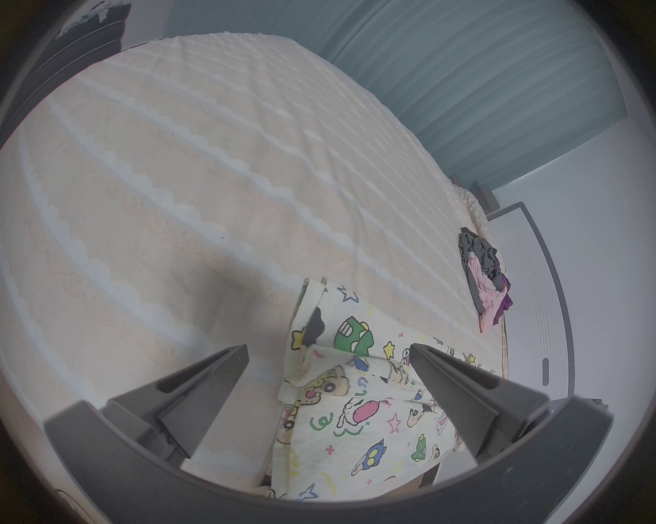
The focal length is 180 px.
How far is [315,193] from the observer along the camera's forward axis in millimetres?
208

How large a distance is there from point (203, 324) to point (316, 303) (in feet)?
0.309

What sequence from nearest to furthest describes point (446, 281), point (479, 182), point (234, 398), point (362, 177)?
point (234, 398) → point (362, 177) → point (446, 281) → point (479, 182)

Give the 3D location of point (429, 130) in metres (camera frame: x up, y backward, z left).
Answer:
(0.982, -1.015, -0.767)

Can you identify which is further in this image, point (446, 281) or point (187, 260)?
point (446, 281)

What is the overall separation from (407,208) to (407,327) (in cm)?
25.7

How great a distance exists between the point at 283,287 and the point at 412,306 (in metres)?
0.199

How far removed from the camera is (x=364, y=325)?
0.183 meters

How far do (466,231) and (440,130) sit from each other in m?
0.930

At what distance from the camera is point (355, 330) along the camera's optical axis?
0.572 feet

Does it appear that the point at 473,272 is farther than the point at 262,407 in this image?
Yes

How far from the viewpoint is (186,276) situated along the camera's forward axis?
109 millimetres

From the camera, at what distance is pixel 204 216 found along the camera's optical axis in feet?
0.421

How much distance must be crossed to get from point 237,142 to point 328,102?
0.331 meters

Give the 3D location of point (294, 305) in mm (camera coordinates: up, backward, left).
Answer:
(-38, -149, 28)

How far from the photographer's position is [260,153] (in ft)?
0.596

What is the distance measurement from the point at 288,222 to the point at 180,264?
0.104m

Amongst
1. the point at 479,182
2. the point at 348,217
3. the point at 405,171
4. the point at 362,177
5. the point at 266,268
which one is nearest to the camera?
the point at 266,268

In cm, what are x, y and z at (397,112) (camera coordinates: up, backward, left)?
(106.2, -97.5, -49.8)

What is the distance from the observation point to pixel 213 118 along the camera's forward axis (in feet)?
0.518

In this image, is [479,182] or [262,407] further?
[479,182]

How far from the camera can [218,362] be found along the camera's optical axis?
6.6cm

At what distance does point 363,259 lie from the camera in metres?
0.216
